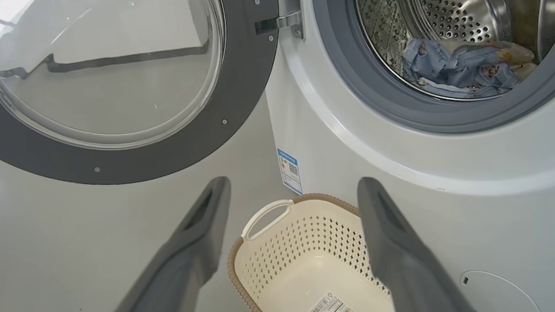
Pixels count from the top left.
Input: Could you check if the surface at [294, 248] is closer to the camera than 100 centimetres?
Output: Yes.
Input: In this picture, how far from the camera is the surface at [280, 255]?
Output: About 57.5 centimetres.
Input: Depth of the surface at [554, 277] from the viewer?
Output: About 33.9 centimetres.
Input: Say whether the surface at [191, 78] sits closer to the lens than the surface at [110, 224] does.
Output: Yes.
